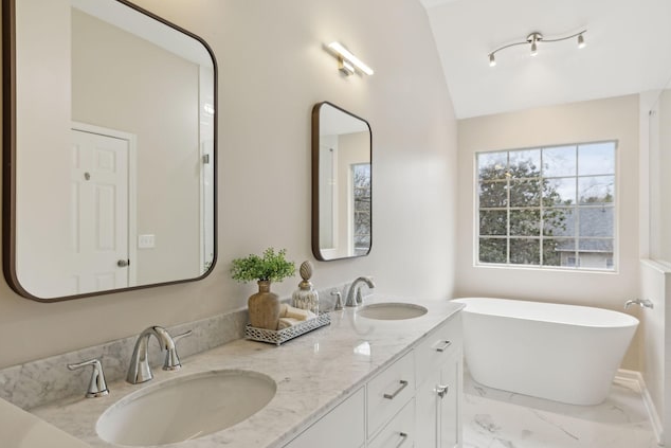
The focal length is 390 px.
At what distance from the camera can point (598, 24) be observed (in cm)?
288

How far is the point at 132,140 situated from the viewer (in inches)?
43.7

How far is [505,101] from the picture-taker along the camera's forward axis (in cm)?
380

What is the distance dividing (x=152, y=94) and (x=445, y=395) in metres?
1.72

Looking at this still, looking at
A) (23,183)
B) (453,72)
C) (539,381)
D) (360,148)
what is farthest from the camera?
(453,72)

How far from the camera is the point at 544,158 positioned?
12.7 feet

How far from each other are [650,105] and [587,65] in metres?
0.66

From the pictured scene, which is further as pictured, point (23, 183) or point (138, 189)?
point (138, 189)

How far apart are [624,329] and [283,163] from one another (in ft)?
8.88

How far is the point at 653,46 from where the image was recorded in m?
2.95

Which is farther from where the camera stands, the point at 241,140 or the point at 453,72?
the point at 453,72

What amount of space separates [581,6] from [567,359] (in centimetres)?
255

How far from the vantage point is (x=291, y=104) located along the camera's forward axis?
1763mm

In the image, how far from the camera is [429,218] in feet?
11.0

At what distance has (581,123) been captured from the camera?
3.62m

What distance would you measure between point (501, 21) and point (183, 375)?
10.7ft

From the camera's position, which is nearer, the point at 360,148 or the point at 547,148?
the point at 360,148

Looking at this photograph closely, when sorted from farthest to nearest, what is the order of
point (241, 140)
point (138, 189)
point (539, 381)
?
1. point (539, 381)
2. point (241, 140)
3. point (138, 189)

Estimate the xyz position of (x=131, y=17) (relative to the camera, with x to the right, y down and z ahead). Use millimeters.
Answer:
(-573, -581, 1108)

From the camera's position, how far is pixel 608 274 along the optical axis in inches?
138

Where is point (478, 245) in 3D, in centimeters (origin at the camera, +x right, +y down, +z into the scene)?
(152, 22, 418)

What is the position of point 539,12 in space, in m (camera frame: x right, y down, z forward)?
(1.51, -1.56, 2.91)

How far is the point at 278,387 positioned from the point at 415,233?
7.33 feet
